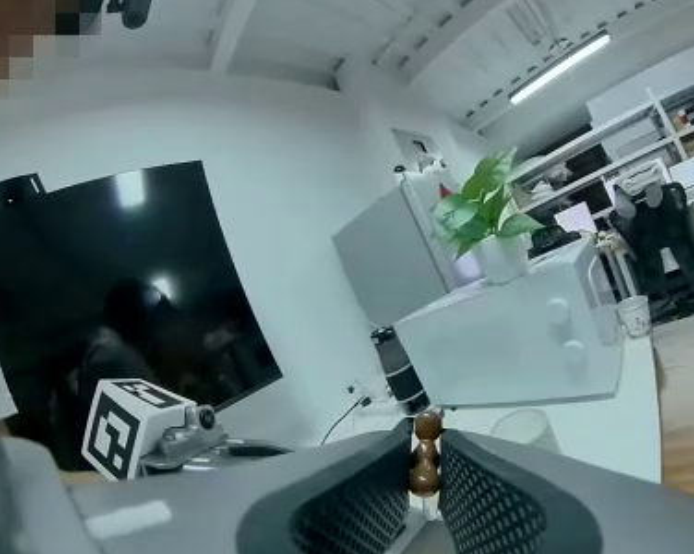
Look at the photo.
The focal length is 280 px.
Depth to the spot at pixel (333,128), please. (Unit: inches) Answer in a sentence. The camera is separated from the spot at pixel (333,128) by 71.3 inches.
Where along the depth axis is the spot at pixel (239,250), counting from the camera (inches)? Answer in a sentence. The camera is separated from the spot at pixel (239,250) by 49.1 inches.
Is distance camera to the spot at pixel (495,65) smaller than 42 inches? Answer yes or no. No
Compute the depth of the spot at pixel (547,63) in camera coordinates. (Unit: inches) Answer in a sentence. The estimated depth of the spot at pixel (547,63) from the camera is 89.7 inches.
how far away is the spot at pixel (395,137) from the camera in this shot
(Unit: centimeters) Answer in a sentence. From where the picture was taken, the spot at pixel (395,137) is about 184.2 centimeters away.
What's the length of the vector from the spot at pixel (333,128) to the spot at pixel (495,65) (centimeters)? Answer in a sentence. Measured point to point, the spot at pixel (333,128) and the spot at pixel (495,65) are 211.6 centimeters apart.
